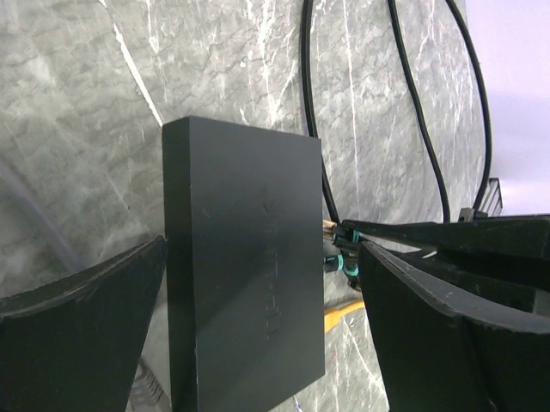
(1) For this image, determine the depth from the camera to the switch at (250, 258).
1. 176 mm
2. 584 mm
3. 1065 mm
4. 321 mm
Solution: 1
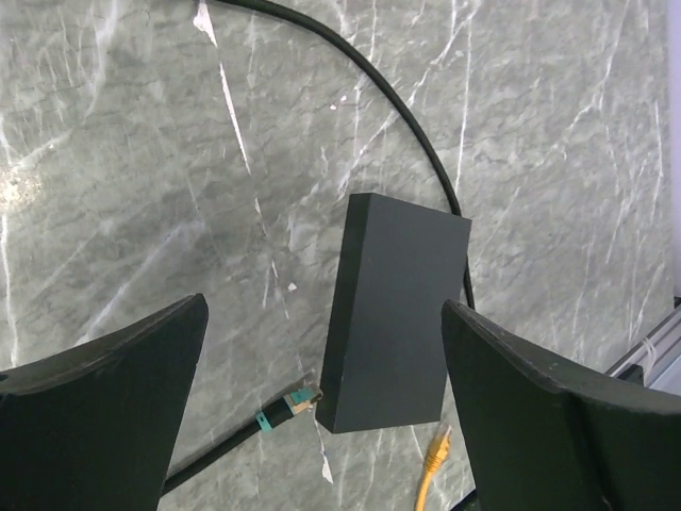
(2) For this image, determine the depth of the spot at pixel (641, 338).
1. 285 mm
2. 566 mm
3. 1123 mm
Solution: 2
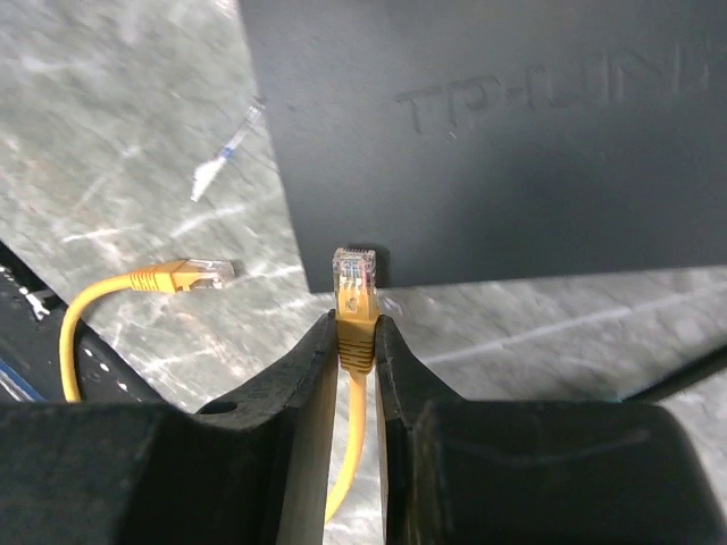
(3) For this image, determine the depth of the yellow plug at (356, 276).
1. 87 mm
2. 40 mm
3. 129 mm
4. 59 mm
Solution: 3
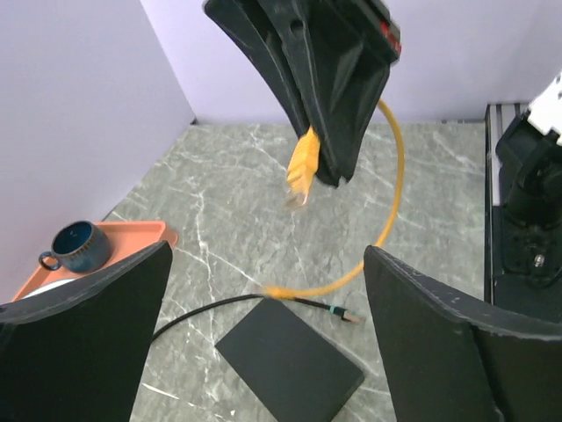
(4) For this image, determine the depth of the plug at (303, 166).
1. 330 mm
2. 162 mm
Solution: 2
